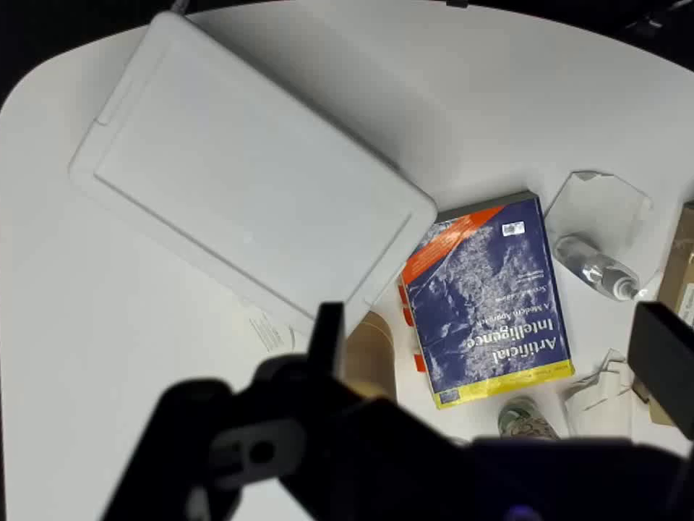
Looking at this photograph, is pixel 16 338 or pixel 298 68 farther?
pixel 16 338

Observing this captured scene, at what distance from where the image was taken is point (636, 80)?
0.604 metres

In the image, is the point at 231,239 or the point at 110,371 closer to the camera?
the point at 231,239

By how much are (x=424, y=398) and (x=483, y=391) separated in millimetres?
88

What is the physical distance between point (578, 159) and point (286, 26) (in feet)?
1.251

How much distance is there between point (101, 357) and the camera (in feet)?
2.446

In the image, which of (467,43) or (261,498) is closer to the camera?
(467,43)

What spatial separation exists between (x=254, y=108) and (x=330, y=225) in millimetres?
137

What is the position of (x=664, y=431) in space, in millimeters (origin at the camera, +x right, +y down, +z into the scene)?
(447, 241, 715)

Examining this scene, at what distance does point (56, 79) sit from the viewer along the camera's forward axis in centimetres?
65.3

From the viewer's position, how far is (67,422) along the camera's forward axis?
2.547 feet

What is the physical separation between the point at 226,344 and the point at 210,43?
0.385 m

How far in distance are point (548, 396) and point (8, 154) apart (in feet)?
2.488

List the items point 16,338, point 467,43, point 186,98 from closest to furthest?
point 186,98 → point 467,43 → point 16,338

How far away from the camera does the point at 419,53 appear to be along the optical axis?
0.613 m

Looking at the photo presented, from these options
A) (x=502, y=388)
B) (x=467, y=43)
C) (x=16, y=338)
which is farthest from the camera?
(x=16, y=338)

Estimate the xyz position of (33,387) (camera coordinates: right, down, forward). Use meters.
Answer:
(-0.429, 0.175, 0.765)

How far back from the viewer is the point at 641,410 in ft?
2.319

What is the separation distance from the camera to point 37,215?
699mm

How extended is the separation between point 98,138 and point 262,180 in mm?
165

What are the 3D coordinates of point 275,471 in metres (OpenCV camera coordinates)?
(-0.015, 0.046, 0.117)

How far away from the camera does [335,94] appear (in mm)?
631

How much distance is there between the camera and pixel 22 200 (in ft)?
2.279
